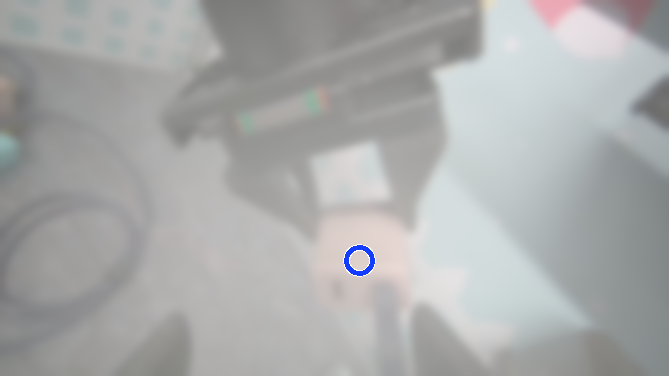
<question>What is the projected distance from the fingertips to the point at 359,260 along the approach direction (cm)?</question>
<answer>3.0</answer>
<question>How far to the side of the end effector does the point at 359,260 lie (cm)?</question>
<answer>right 2.6</answer>
